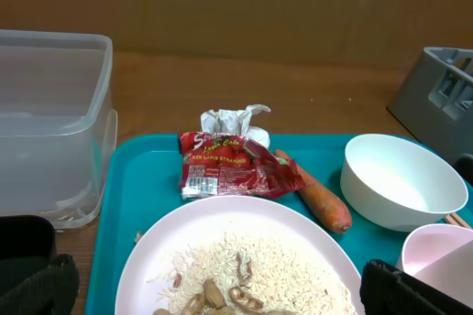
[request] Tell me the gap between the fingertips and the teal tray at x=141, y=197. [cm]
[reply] 21.9 centimetres.
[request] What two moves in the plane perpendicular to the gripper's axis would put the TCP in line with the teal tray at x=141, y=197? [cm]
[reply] 8.0 centimetres left, 8.8 centimetres down.
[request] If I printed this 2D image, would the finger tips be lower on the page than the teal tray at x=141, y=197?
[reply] Yes.
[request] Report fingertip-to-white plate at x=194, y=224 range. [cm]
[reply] 17.0 centimetres.
